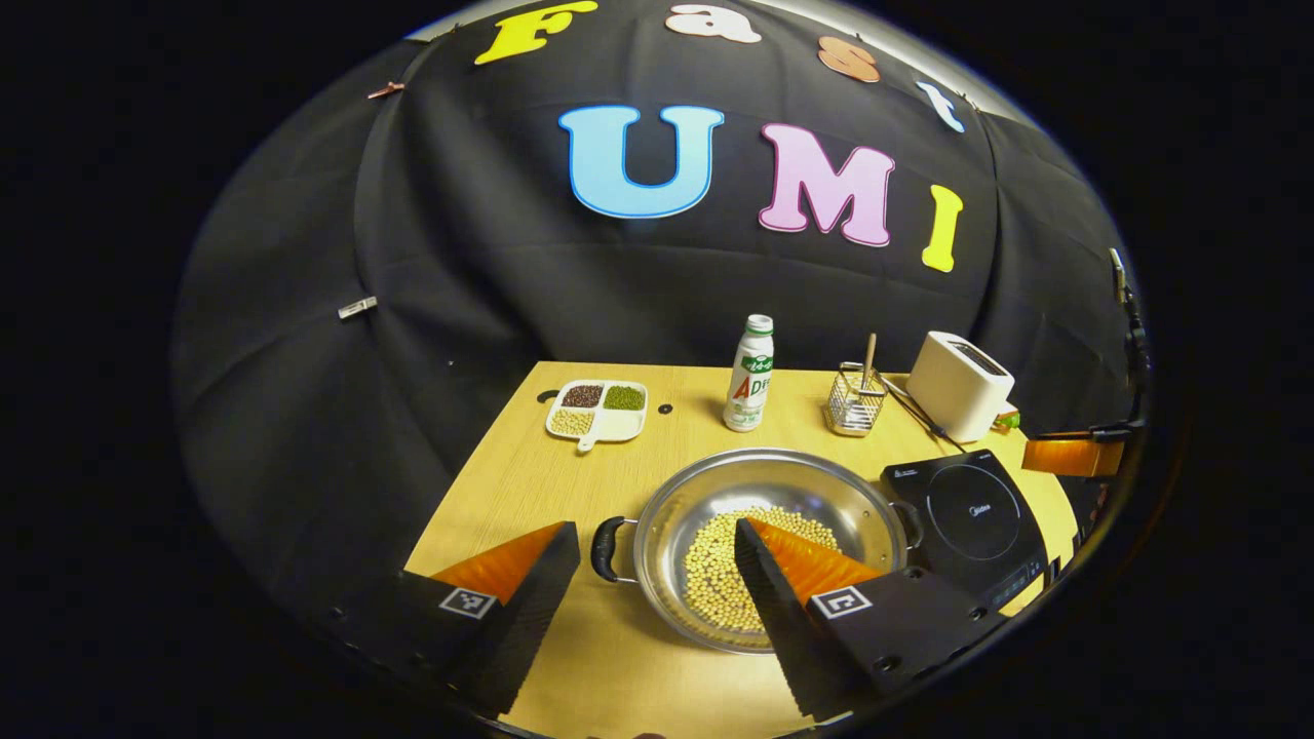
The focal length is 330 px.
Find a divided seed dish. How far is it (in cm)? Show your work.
Pixel: (597, 407)
Edge pixels: (546, 416), (645, 416)
Apparent size = 645 − 546 = 99 px
Physical size ≈ 16.1 cm
Depth = focal length × physical size ÷ apparent size = 330 × 16.1 ÷ 99 = 53.7 cm
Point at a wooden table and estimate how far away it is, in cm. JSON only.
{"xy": [534, 452], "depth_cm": 45.4}
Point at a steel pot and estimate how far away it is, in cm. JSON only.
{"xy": [765, 485], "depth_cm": 35.8}
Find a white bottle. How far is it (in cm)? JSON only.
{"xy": [749, 375], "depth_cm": 45.6}
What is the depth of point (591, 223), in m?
0.609
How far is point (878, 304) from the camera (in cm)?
72.3
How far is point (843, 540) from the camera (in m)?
0.285
